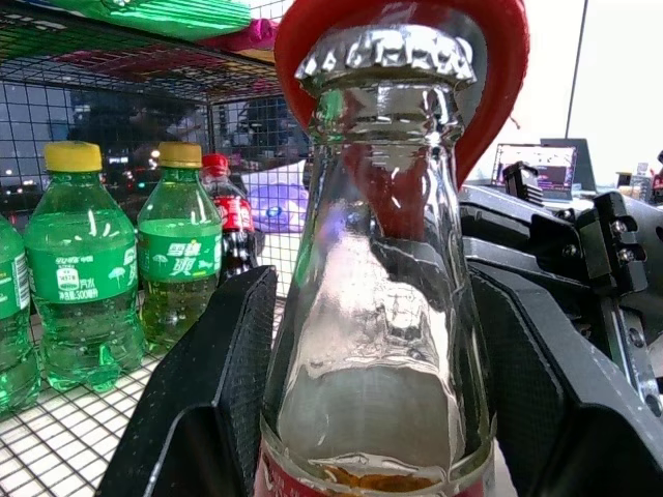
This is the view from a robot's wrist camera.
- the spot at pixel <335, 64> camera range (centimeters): 7.3
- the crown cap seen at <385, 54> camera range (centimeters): 6.9
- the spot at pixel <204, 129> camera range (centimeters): 57.6
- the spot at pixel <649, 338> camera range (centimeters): 14.2
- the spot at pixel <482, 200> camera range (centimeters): 12.9
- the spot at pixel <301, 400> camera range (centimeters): 7.6
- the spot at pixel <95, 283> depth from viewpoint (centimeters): 25.3
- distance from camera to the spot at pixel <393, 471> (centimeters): 7.1
